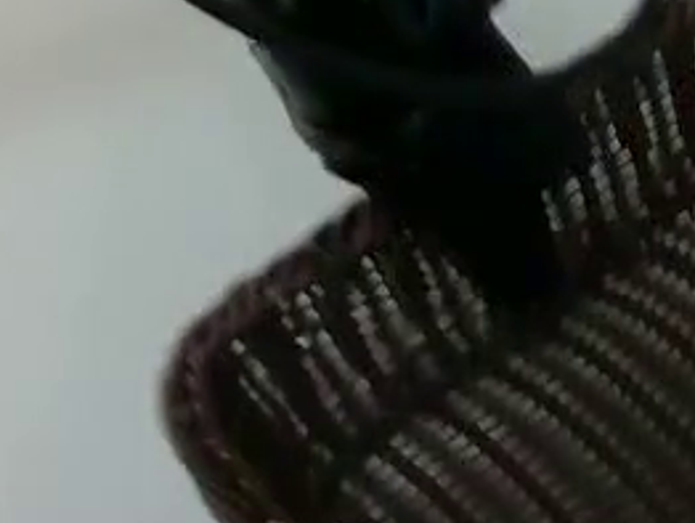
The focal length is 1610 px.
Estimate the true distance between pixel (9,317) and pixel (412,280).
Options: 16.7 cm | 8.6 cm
16.7 cm
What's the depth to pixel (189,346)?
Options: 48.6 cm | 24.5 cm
48.6 cm
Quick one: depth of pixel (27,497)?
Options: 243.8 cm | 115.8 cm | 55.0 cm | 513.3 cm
55.0 cm
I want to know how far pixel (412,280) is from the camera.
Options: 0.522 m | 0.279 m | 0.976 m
0.522 m
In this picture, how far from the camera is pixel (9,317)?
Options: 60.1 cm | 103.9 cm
60.1 cm
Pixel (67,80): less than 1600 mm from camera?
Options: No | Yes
Yes
